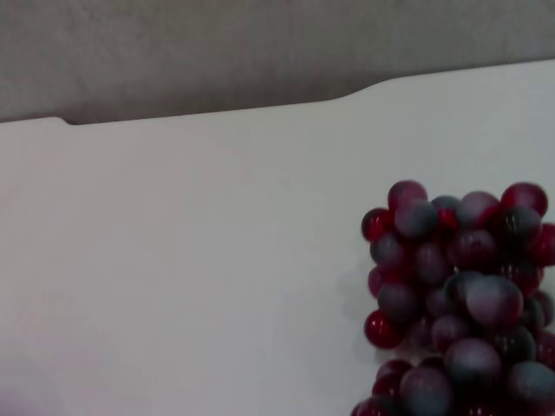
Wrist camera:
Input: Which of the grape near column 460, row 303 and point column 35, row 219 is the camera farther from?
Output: Point column 35, row 219
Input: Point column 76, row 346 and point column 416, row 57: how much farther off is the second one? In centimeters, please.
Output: 10.2 cm
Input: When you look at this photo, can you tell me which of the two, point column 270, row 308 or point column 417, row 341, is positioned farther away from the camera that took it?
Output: Point column 270, row 308
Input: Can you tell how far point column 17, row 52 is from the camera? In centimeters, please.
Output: 57.7 cm
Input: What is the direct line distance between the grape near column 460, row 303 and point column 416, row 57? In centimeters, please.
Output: 27.9 cm
